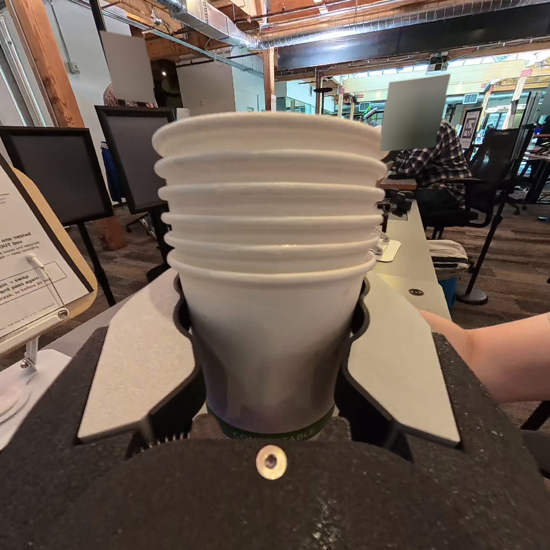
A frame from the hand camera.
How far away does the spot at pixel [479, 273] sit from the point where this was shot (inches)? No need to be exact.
86 inches.
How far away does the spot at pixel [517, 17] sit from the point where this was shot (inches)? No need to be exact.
160 inches.
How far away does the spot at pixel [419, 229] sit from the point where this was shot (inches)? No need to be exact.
48 inches.
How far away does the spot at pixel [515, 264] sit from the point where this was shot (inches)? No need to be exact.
91 inches.
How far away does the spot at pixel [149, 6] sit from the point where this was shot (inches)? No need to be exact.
162 inches.
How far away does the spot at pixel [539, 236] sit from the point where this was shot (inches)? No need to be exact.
115 inches.
